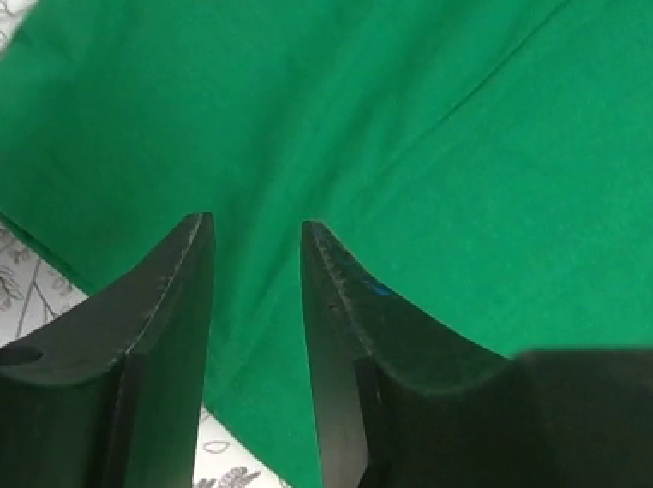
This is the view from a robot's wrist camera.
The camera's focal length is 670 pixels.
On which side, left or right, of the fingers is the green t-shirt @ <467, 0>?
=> right
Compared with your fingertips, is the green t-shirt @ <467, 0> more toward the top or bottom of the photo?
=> The green t-shirt @ <467, 0> is closer to the top edge than the fingertips.
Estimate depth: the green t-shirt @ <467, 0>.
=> The camera is 0.208 m from the green t-shirt @ <467, 0>.
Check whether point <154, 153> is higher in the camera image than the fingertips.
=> Yes.
